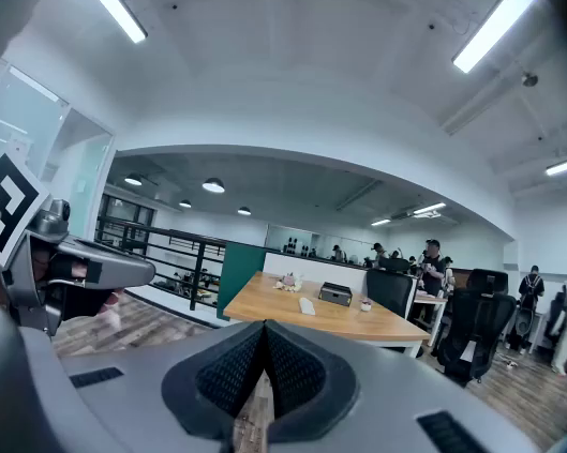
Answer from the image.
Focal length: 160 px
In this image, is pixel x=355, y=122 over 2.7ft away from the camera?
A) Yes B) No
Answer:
A
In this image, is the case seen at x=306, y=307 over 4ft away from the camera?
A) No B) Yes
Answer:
A
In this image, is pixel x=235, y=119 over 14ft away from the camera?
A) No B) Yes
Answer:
A
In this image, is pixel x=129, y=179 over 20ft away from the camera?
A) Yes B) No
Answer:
B
